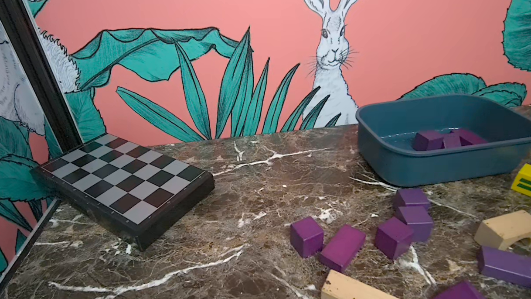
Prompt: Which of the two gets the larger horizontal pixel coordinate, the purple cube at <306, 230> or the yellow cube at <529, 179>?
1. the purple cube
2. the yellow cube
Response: 2.

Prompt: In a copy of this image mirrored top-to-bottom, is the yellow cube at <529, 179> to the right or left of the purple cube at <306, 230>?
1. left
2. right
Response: 2.

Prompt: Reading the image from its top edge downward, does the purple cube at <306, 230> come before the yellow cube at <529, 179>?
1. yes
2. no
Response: 2.

